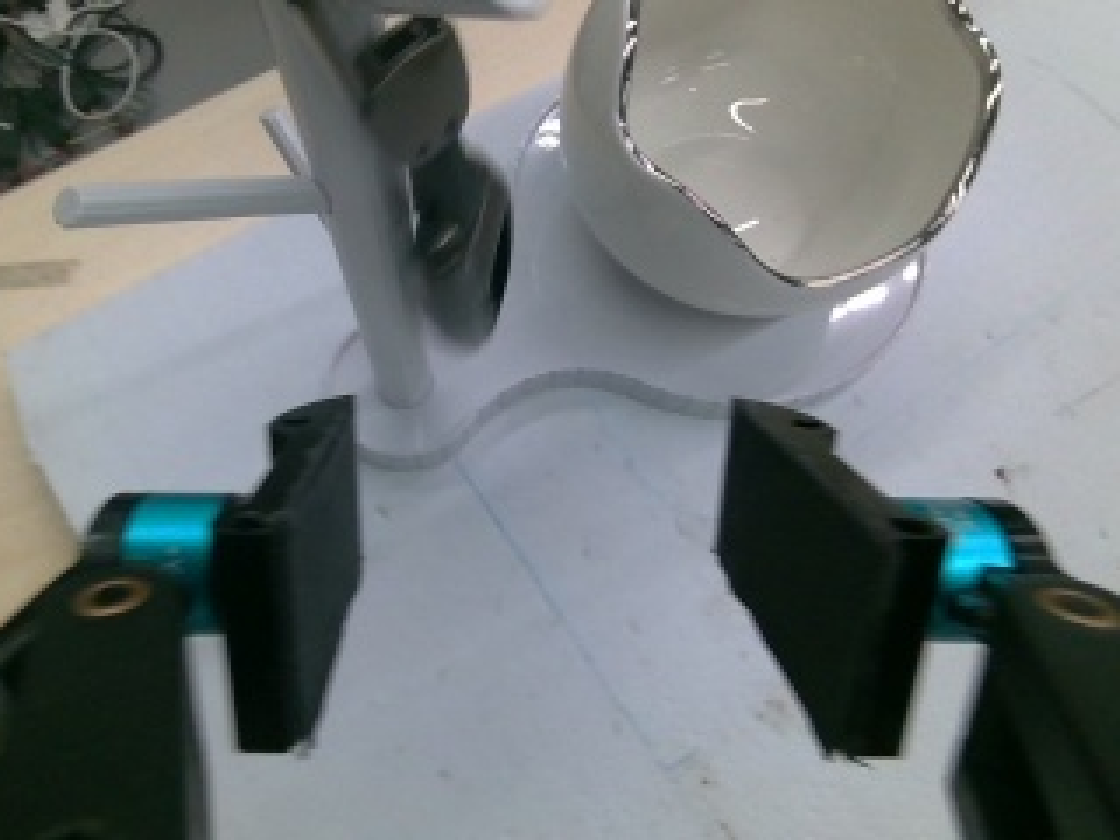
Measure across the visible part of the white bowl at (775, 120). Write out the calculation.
Real span ≈ 13.2 cm
Edges: (568, 159), (978, 159)
Span in the image = 978 − 568 = 410 px
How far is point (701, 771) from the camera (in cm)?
24.7
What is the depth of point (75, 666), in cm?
6.1
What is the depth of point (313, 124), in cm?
15.6
